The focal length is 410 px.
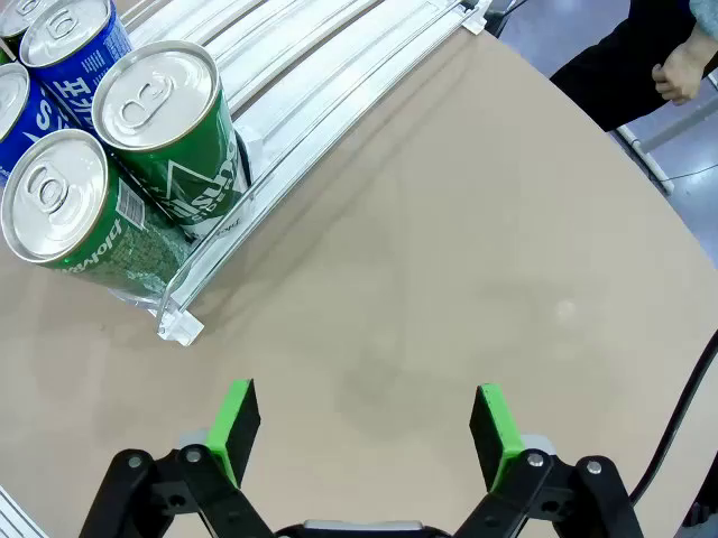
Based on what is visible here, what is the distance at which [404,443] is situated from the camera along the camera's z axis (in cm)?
26.0

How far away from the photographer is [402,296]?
275mm

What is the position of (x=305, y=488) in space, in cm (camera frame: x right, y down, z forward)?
(-3.5, 14.1, 24.6)

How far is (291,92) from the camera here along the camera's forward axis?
280 millimetres

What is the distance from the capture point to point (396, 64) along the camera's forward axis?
0.298 m

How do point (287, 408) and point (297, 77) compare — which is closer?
point (287, 408)

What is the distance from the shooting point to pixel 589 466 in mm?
86

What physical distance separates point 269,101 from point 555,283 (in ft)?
0.859

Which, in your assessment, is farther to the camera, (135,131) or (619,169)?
(619,169)

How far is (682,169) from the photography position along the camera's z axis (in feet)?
4.892

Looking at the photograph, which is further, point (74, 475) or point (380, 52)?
point (380, 52)

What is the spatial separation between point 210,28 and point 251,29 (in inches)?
1.47

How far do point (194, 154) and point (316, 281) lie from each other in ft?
0.457

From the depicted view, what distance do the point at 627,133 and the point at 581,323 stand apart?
166.9cm

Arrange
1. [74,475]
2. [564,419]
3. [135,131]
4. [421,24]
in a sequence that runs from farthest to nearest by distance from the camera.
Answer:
1. [421,24]
2. [564,419]
3. [74,475]
4. [135,131]

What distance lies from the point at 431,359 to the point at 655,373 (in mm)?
237

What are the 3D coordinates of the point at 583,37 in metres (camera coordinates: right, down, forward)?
(1.167, -1.245, 1.587)

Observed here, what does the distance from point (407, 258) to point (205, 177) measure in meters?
0.155

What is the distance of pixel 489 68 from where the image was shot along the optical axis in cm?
31.8

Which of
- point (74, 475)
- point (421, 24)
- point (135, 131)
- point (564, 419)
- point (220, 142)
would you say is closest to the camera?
point (135, 131)

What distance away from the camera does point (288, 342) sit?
259 mm

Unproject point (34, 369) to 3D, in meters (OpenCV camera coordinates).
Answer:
(-0.241, 0.068, 0.226)

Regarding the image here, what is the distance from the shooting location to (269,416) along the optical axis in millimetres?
250
